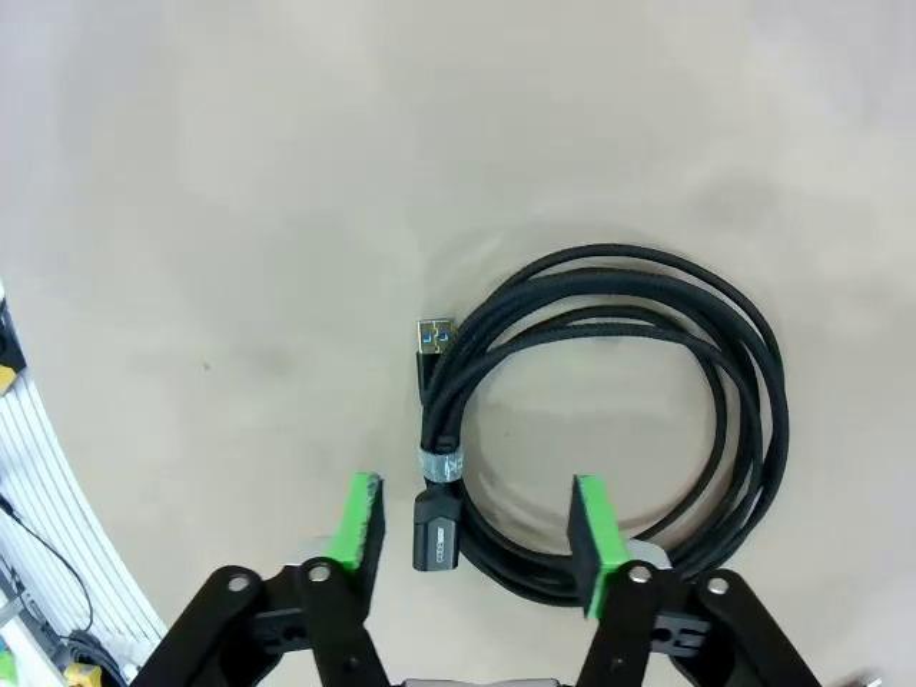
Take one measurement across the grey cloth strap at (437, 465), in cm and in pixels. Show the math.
Actual size ≈ 1.5 cm
Edge pixels: (421, 466), (463, 464)
Apparent size = √((463 - 421)² + (466 - 464)²) = 42 px
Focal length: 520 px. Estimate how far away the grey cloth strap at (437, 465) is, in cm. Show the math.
Depth = focal length × actual size / apparent size = 520 × 1.5 / 42 = 18.6 cm
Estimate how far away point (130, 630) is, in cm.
51.6
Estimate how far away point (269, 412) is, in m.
0.216
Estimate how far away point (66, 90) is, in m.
0.181
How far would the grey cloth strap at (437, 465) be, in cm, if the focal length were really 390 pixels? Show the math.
Depth = focal length × actual size / apparent size = 390 × 1.5 / 42 = 13.9 cm
